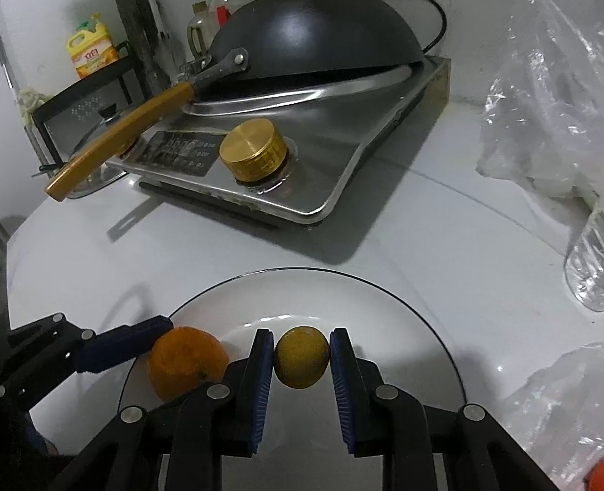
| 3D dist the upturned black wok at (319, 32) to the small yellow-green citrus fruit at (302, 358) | 29.5cm |
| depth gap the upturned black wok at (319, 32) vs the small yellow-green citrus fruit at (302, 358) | 13.1cm |
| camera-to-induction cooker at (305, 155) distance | 17.8cm |
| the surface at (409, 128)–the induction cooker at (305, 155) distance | 23.7cm |
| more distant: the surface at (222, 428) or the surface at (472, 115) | the surface at (472, 115) |
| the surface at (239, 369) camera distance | 9.2cm |
